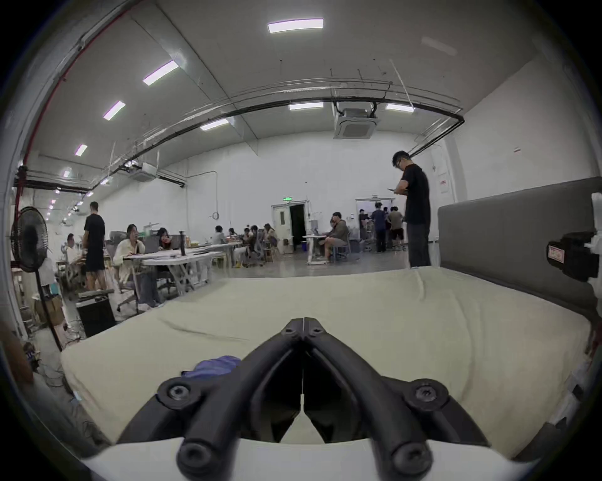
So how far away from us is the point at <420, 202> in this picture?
145.8 cm.
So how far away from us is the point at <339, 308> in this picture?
76.7 cm.
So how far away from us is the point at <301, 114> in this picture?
572.6 cm.
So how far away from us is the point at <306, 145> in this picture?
709.2 cm.
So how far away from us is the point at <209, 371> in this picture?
28.1 cm.
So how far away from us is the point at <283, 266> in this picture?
468.8 cm.
